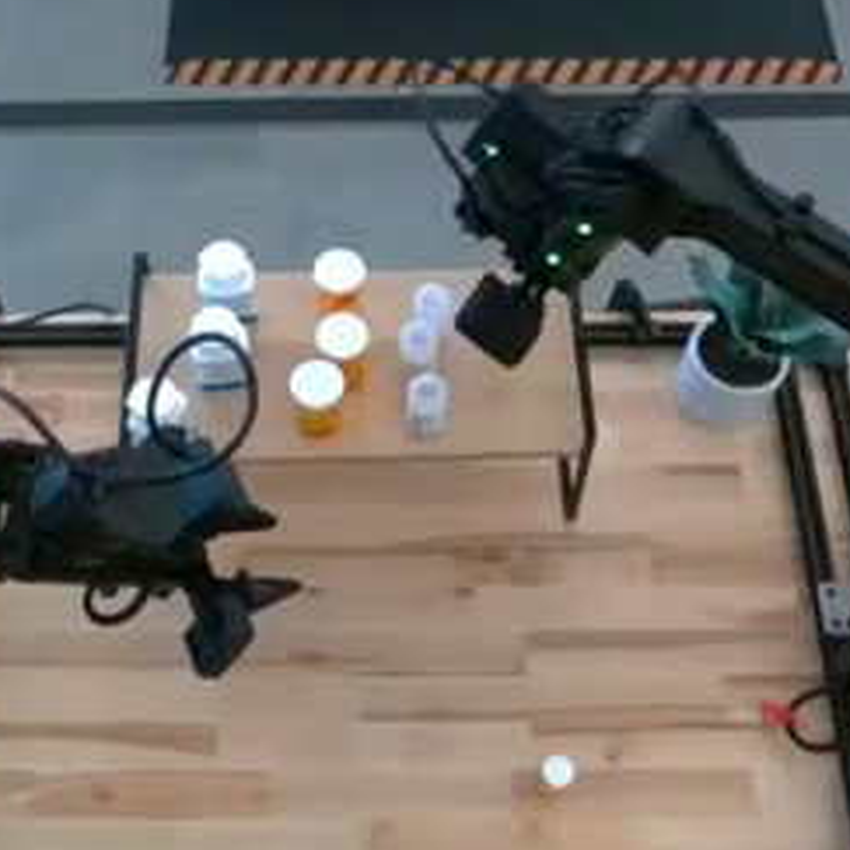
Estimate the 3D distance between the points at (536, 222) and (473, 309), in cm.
7.8
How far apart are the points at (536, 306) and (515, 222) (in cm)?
7.3
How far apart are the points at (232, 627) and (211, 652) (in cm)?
2.4
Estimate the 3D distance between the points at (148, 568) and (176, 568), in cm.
2.1
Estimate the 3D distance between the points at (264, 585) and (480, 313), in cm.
26.4
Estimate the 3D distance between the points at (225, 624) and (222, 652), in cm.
1.9
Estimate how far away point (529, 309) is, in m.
0.858
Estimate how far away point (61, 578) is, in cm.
71.4
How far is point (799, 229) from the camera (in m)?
0.691
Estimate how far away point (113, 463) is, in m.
0.654
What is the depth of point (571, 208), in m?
0.786
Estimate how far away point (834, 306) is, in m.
0.698
